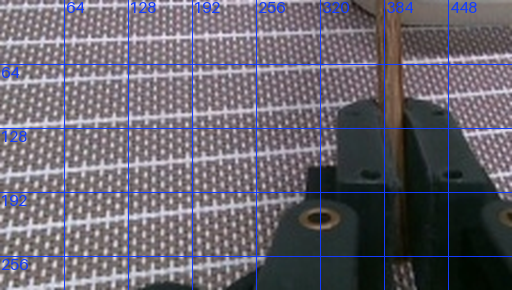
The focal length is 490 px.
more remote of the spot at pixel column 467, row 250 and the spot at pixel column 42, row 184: spot at pixel column 42, row 184
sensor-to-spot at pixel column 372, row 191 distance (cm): 7.4
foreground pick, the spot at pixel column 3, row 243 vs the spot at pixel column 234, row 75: spot at pixel column 3, row 243
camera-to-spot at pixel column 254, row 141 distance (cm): 12.6
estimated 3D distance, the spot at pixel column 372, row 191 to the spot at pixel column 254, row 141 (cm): 5.5
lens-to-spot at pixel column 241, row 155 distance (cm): 12.4
